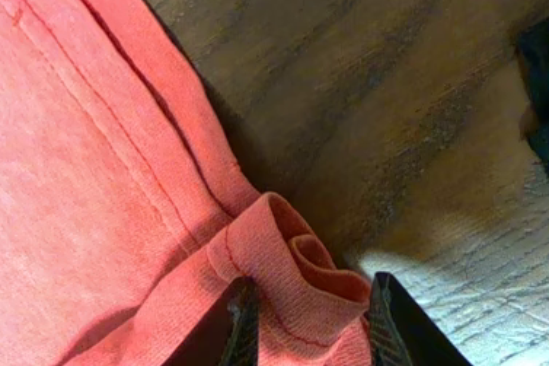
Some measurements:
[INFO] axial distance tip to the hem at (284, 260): 0.01 m
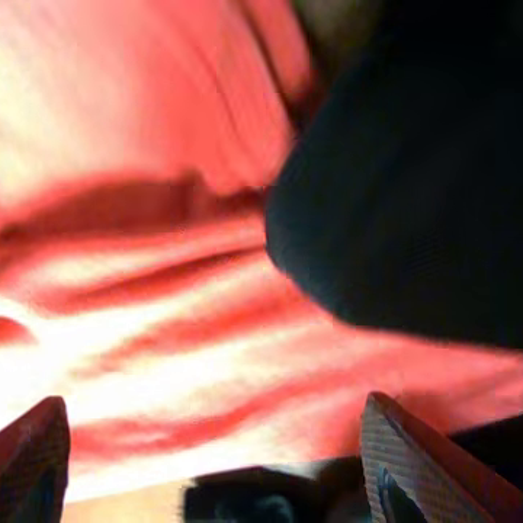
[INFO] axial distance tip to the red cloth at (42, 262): 0.07 m
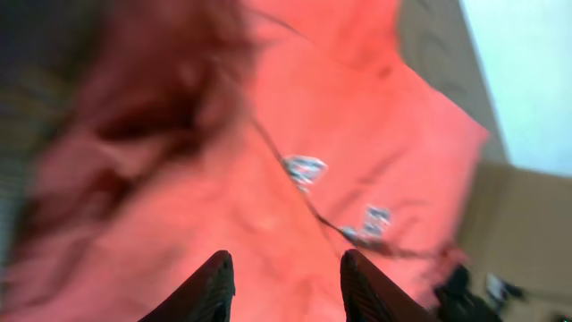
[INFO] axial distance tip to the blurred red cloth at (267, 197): 0.12 m
